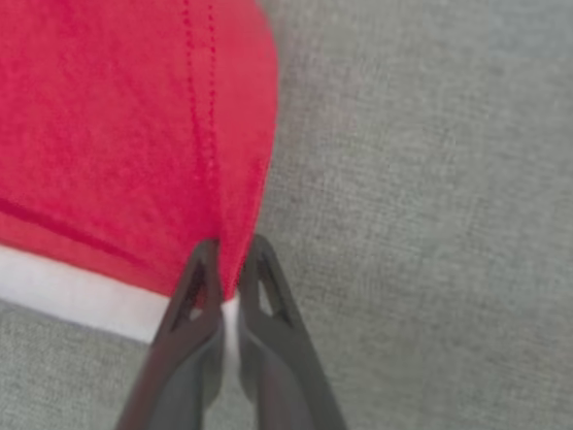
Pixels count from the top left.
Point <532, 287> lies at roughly five inches from the camera.
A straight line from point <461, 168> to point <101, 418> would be five inches long.
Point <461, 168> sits five inches from the camera.
